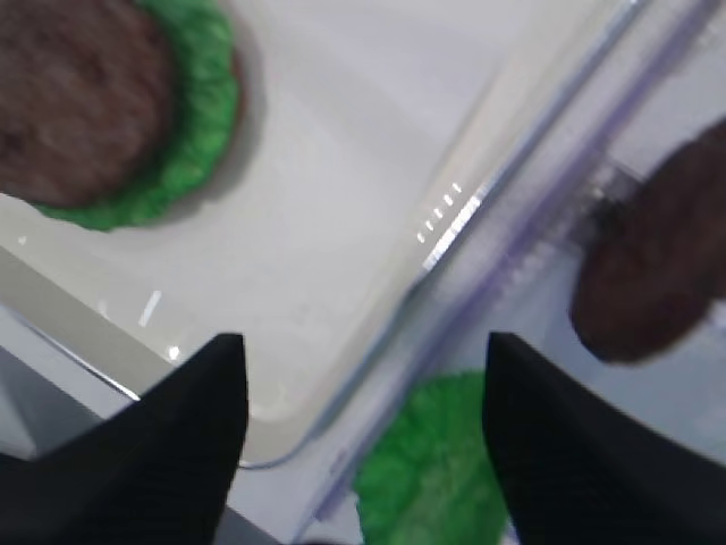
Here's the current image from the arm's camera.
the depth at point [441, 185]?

231 millimetres.

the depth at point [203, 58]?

222 millimetres.

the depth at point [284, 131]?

238 millimetres.

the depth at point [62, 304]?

260 millimetres.

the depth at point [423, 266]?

234 millimetres.

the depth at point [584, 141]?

220 millimetres.

